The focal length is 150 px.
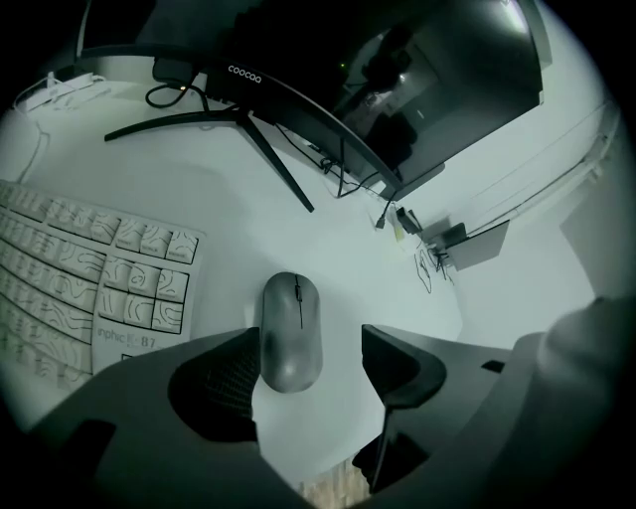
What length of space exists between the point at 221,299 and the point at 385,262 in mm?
317

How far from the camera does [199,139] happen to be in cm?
14.7

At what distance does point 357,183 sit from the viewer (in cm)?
42.1

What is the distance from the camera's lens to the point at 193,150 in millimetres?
137

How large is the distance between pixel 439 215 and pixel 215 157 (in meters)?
1.016

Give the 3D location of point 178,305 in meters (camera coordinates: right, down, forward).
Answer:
(-0.101, 0.037, 0.086)

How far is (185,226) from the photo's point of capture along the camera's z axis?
0.363 ft

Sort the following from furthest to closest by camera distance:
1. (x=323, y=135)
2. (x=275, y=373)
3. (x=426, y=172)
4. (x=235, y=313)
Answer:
(x=323, y=135) > (x=426, y=172) > (x=235, y=313) > (x=275, y=373)

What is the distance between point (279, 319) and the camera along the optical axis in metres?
0.105

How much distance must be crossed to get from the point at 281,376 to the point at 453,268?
1.726 metres

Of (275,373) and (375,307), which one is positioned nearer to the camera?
(275,373)

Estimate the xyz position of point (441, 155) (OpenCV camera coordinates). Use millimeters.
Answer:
(212, -166, 178)

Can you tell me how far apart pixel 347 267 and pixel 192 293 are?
0.197 metres

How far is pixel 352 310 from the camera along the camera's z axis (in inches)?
7.83

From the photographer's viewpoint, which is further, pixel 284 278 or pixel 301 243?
pixel 301 243

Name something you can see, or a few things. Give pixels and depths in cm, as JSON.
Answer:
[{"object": "mouse", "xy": [289, 331], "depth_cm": 10.3}]

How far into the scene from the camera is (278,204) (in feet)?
0.632

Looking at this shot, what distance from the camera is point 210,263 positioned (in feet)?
0.377
